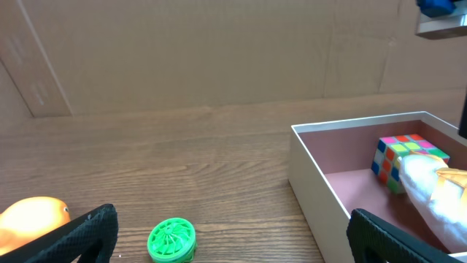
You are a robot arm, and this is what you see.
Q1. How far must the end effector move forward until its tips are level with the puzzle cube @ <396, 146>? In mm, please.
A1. 200

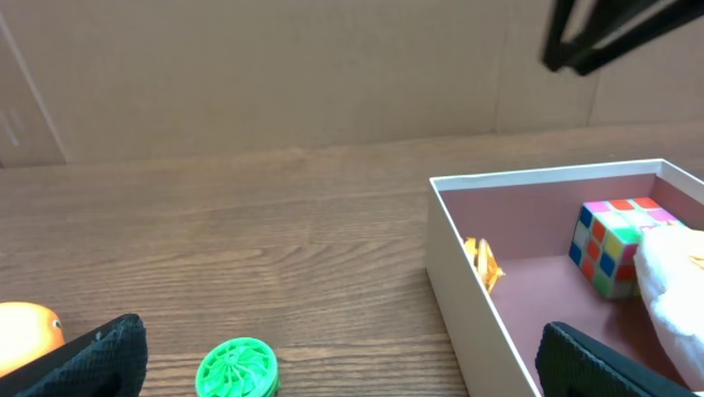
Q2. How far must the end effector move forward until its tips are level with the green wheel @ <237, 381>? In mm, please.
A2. 101

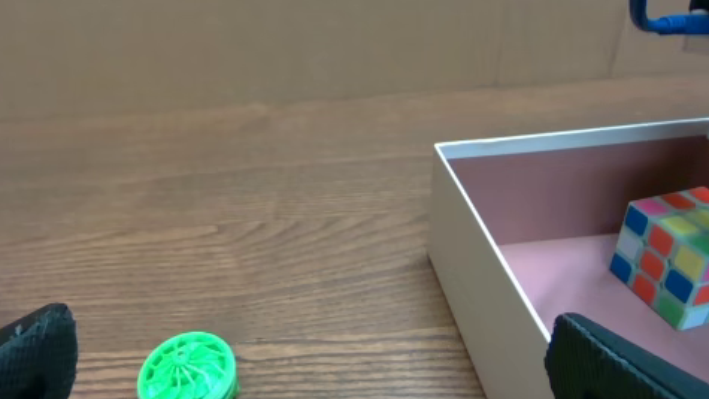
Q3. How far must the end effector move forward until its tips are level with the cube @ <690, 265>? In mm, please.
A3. 140

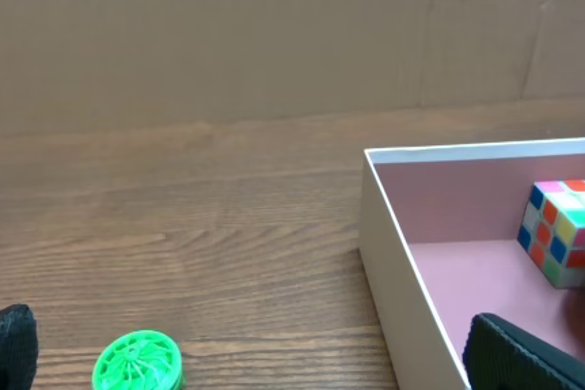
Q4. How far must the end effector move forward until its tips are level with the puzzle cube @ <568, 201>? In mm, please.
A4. 194

